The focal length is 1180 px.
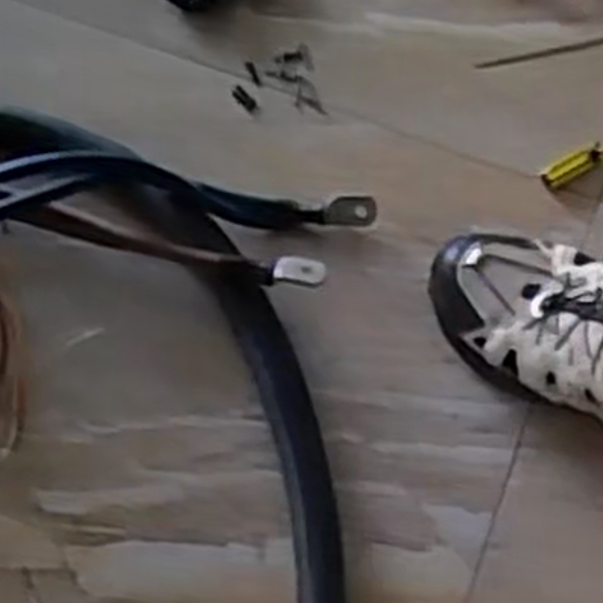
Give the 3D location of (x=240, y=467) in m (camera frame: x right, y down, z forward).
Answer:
(-0.039, 0.109, 0.789)

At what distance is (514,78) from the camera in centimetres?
90.9

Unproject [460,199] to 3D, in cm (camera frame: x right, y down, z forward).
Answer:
(12.1, -7.7, 88.5)

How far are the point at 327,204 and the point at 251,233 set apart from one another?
0.059m

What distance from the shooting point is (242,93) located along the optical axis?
926mm

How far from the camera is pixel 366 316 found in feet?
2.761

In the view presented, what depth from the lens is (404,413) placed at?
801 mm

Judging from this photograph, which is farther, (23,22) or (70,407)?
(23,22)

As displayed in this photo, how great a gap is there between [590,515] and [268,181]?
336 millimetres

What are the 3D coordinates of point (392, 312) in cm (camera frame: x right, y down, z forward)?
(6.6, 0.7, 84.4)

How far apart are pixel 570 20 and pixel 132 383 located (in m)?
0.463

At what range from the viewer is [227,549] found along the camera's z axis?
30.27 inches

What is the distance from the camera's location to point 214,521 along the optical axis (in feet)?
2.544

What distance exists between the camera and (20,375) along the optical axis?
0.815 meters

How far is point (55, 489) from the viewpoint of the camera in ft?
2.592

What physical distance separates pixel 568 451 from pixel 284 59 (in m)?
0.382

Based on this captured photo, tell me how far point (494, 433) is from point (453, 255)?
12.3 centimetres

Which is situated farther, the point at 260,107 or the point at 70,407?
the point at 260,107

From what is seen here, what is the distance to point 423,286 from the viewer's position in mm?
853

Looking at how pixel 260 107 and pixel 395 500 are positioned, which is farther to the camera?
pixel 260 107

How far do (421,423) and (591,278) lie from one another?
5.93 inches
